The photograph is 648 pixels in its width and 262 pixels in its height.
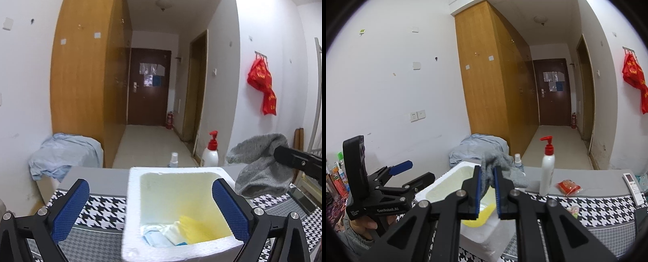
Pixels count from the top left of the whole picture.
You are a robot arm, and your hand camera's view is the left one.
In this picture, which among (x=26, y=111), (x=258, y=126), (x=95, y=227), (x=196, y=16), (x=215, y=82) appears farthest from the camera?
(x=196, y=16)

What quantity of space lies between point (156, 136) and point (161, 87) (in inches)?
54.07

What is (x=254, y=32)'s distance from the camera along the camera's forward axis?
111.6 cm

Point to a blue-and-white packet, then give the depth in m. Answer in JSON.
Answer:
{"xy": [161, 234], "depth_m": 0.242}

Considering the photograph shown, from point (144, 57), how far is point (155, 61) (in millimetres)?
318

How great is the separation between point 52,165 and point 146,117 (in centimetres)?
314.6

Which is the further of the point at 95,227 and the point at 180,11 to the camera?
the point at 180,11

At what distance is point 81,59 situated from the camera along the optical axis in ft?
3.639

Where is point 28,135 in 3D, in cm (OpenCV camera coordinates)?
(-106.4, 1.9, 85.0)

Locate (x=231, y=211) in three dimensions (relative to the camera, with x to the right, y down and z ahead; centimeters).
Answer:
(4.6, 5.1, 7.8)

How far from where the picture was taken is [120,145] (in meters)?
2.529

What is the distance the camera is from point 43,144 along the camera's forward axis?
1.063 m

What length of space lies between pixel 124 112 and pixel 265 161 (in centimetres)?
331.4

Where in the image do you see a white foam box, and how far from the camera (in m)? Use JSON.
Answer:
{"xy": [132, 210], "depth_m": 0.156}

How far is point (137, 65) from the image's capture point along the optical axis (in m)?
3.506

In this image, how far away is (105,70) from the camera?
3.932ft

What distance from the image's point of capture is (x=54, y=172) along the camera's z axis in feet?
2.781

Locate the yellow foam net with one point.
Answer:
[200,228]

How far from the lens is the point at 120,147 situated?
250.7 cm

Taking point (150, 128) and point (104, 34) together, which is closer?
point (104, 34)
